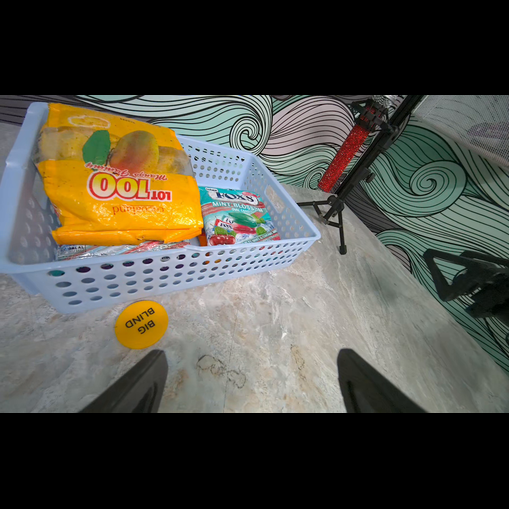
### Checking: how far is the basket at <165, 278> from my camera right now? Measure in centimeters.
19.8

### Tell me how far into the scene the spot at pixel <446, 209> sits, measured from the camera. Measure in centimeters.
56.3

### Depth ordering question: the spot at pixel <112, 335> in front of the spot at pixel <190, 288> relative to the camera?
Yes.

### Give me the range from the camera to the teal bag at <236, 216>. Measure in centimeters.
30.2

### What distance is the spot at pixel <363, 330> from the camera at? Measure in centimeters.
32.8

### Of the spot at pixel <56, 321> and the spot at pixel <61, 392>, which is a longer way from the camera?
spot at pixel <56, 321>

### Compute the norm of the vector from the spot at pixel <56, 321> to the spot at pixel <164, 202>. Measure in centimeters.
14.6

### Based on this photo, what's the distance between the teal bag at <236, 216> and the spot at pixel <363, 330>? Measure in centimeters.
30.0

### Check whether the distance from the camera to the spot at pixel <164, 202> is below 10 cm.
No.

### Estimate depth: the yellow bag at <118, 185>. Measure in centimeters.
17.4

